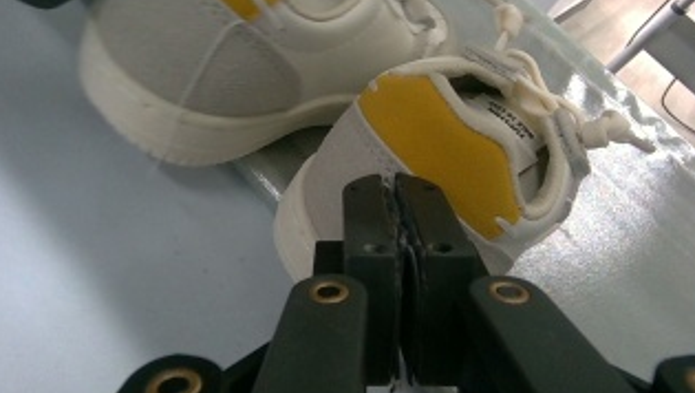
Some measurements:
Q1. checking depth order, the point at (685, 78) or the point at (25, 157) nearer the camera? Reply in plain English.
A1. Looking at the point at (685, 78) and the point at (25, 157), what sits nearer the lens is the point at (25, 157).

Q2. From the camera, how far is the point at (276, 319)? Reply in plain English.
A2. The distance from the camera to the point at (276, 319) is 0.145 metres.

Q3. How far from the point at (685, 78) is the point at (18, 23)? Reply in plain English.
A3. The direct distance between the point at (18, 23) and the point at (685, 78) works out to 1.844 metres.

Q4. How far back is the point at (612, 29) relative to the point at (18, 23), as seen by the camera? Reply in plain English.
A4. Behind the point at (18, 23), at a greater camera distance, sits the point at (612, 29), by 2.012 metres.

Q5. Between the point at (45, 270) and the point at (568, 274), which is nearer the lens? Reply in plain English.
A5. Between the point at (45, 270) and the point at (568, 274), the nearer to the camera turns out to be the point at (45, 270).

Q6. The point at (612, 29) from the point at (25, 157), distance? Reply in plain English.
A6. The real-world distance between the point at (612, 29) and the point at (25, 157) is approximately 2.538 metres.

